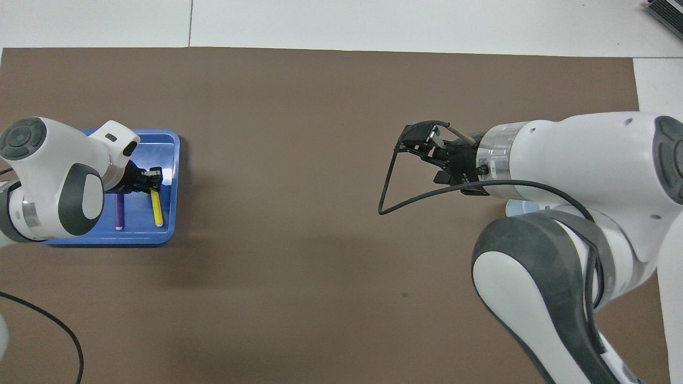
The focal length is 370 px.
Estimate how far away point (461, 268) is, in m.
0.860
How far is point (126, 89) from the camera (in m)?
0.915
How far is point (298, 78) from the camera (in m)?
0.926
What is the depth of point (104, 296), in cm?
83.1
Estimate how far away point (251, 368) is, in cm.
81.9
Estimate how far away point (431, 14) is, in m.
0.954
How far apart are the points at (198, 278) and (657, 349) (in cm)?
106.6
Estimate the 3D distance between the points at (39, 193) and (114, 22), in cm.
62.1
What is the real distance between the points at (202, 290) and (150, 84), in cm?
52.8
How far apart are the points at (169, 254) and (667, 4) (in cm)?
135.7
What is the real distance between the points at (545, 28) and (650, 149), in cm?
83.5
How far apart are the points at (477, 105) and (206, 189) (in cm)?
70.5
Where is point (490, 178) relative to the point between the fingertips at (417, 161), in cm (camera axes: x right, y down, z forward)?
4.3, 3.4, -18.6
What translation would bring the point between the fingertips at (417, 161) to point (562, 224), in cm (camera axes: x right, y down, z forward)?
6.4, 7.7, -28.4
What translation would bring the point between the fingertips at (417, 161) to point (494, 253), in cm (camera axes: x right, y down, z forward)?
0.6, 10.2, -28.5
